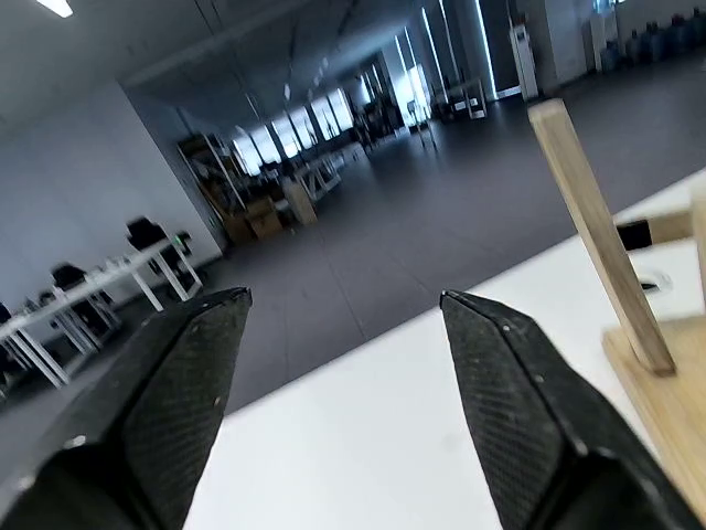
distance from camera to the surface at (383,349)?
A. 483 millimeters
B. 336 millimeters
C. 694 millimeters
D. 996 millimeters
A

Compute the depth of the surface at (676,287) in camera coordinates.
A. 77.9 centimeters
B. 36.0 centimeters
B

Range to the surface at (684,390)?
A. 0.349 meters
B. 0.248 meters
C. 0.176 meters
B

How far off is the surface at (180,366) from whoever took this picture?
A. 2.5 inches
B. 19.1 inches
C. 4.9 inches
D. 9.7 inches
A

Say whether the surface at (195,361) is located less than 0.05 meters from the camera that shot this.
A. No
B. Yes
A

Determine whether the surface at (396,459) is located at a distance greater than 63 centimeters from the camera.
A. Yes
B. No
B

